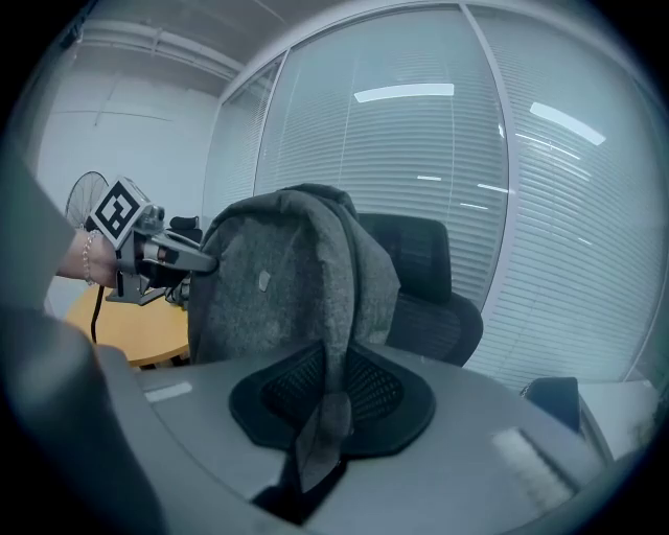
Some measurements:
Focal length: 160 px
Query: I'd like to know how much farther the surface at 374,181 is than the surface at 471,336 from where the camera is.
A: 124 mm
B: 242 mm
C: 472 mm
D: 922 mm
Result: B
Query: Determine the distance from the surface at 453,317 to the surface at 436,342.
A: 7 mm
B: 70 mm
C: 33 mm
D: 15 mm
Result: B
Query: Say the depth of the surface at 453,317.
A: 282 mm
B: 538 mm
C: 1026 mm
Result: A
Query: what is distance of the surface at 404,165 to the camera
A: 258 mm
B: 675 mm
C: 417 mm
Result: C
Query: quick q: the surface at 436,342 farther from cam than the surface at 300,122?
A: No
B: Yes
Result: A
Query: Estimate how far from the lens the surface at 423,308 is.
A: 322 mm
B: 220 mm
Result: A
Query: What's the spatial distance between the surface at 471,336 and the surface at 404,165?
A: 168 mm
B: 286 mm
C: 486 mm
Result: C
